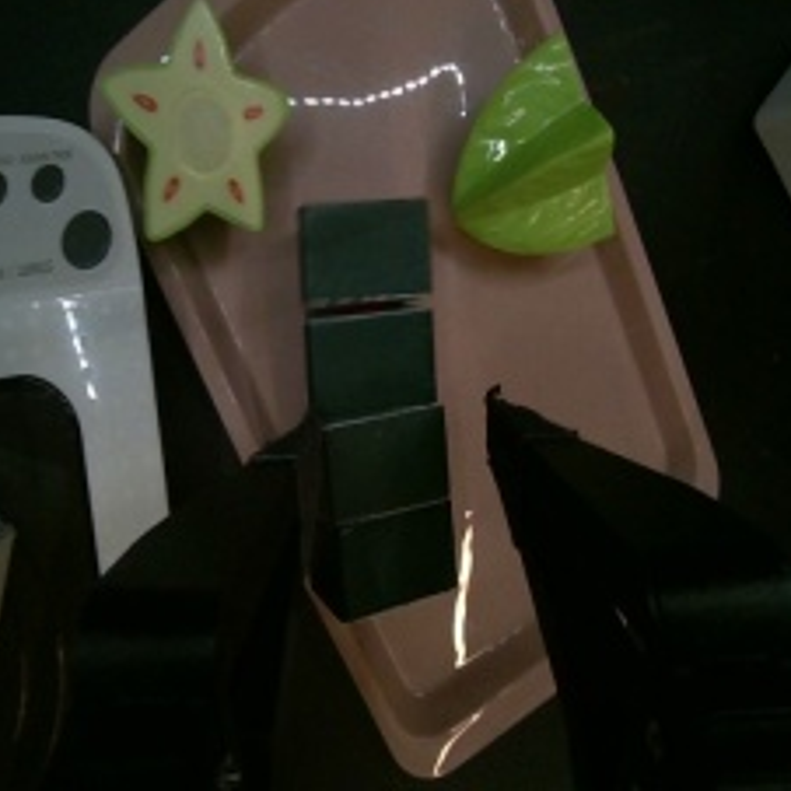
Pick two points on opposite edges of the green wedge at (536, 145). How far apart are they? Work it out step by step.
Actual size ≈ 4.3 cm
Opposite edges: (463, 145), (614, 145)
Size in the image = 614 - 463 = 151 px
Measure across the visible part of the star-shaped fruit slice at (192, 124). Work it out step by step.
Actual size ≈ 4.0 cm
Opposite edges: (141, 142), (284, 95)
Size in the image = sqrt((284 - 141)^2 + (142 - 95)^2) = 151 px
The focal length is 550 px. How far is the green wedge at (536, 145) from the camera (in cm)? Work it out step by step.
Distance from the camera = focal length * actual size / size in the image = 550 * 4.3 / 151 = 15.7 cm
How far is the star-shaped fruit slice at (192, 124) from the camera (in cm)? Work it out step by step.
Distance from the camera = focal length * actual size / size in the image = 550 * 4.0 / 151 = 14.6 cm
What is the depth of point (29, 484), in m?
0.147
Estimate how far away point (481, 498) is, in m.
0.199
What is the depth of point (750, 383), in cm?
21.8
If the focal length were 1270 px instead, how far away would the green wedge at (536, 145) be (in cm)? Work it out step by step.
Distance from the camera = focal length * actual size / size in the image = 1270 * 4.3 / 151 = 36.2 cm
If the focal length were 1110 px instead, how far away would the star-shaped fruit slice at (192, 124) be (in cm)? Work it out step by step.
Distance from the camera = focal length * actual size / size in the image = 1110 * 4.0 / 151 = 29.4 cm
